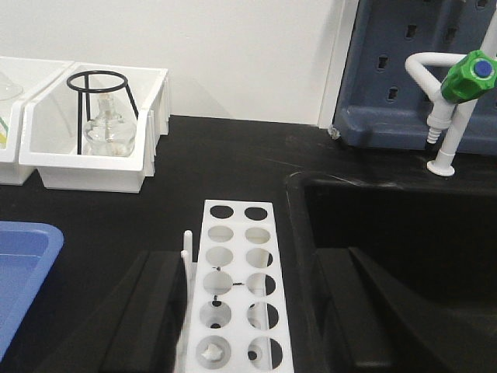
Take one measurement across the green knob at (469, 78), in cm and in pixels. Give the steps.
Physical span ≈ 3.9 cm
Endpoints: (457, 63), (482, 94)
Span in the image = √((482 - 457)² + (94 - 63)²) = 40 px
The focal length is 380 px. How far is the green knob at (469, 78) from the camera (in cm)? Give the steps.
Depth = focal length · physical span / span in the image = 380 · 3.9 / 40 = 37.0 cm
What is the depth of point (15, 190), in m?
0.532
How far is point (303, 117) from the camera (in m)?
0.783
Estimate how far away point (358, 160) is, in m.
0.675
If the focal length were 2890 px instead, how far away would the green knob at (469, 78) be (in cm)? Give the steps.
Depth = focal length · physical span / span in the image = 2890 · 3.9 / 40 = 281.8 cm
